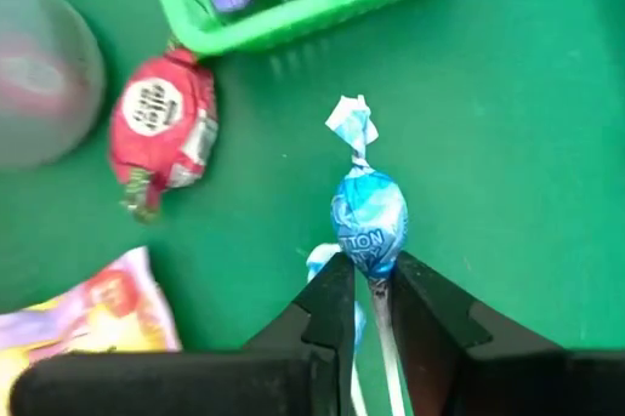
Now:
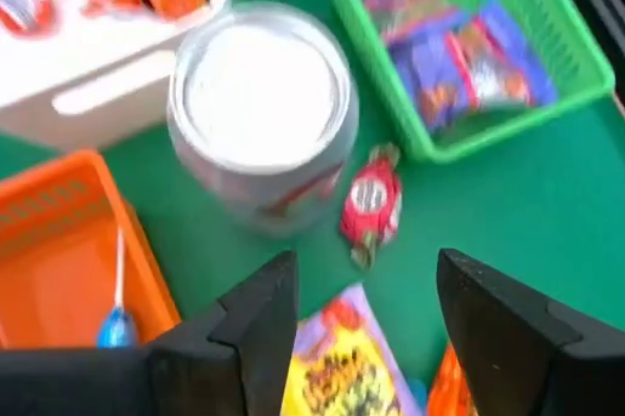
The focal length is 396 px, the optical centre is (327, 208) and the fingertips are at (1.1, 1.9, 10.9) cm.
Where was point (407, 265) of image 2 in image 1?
[227, 215]
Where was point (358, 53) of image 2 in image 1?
out of view
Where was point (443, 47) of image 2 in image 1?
out of view
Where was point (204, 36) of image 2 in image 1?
out of view
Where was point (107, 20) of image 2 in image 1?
out of view
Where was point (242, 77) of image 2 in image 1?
out of view
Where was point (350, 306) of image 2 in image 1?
[122, 279]
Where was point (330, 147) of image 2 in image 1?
out of view
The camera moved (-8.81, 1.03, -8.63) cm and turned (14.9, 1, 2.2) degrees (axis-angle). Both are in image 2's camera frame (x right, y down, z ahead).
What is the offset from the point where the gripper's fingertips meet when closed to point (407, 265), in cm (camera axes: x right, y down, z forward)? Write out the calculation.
Match in image 1: (227, 215)
Lens distortion: small
With the camera's turn undone = (227, 215) rotated by (-14.9, -1, -2.2) degrees = (218, 325)
Disparity in x = 218 - 407 = -189 px
Pixels from centre = 218 - 327 = -109 px
Depth = (focal length · move right - pixels from centre · move ahead) / disparity = (396 · (-8.81) - (-109) · (-8.63)) / (-189) = (-3488.76 - 940.67) / (-189) = -4429.43 / (-189) = 23.4 cm
Right of the camera = (x - centre x) · depth / focal length = (407 - 327) · 23.4 / 396 = 4.7 cm
Down from the camera = (y - centre y) · depth / focal length = (265 - 208) · 23.4 / 396 = 3.4 cm
Offset = (right, down, depth) - fingertips = (4.7, 3.4, 23.4) - (1.1, 1.9, 10.9) = (3.6, 1.5, 12.5) cm
Between the fingers? no
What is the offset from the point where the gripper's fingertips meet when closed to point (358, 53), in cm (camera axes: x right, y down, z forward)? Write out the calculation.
Match in image 1: out of view, so can't triangulate
Estimated depth ≈ 24.8 cm
Right of the camera = (x - centre x) · depth / focal length = (358 - 327) · 24.8 / 396 = 1.9 cm
Down from the camera = (y - centre y) · depth / focal length = (53 - 208) · 24.8 / 396 = -9.7 cm
Offset = (right, down, depth) - fingertips = (1.9, -9.7, 24.8) - (1.1, 1.9, 10.9) = (0.8, -11.6, 13.9) cm
Between the fingers? no
